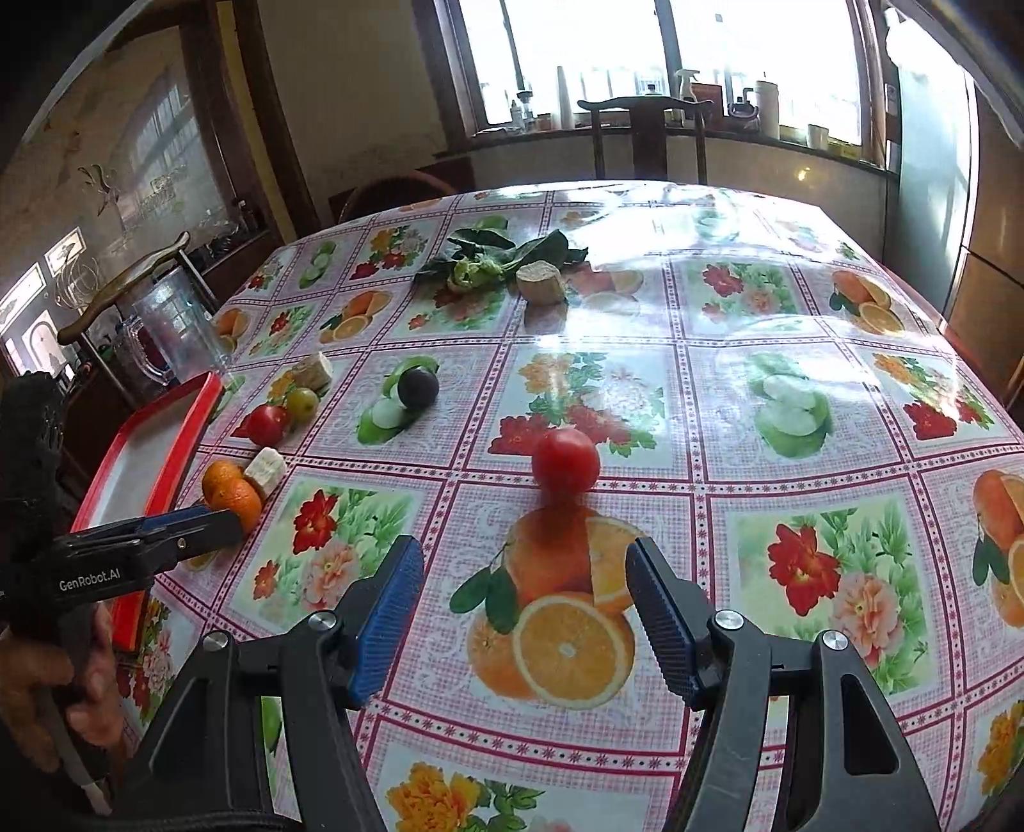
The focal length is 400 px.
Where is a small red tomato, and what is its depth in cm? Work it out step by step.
Location: (565, 459)
Opposite edges: (563, 428), (568, 496)
Apparent size = √((568 − 563)² + (496 − 428)²) = 68 px
Physical size ≈ 3.0 cm
Depth = focal length × physical size ÷ apparent size = 400 × 3.0 ÷ 68 = 17.6 cm
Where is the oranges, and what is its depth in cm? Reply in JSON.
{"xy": [232, 493], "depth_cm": 18.7}
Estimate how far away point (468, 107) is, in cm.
119.9
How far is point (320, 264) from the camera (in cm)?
44.9
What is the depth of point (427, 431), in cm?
23.2
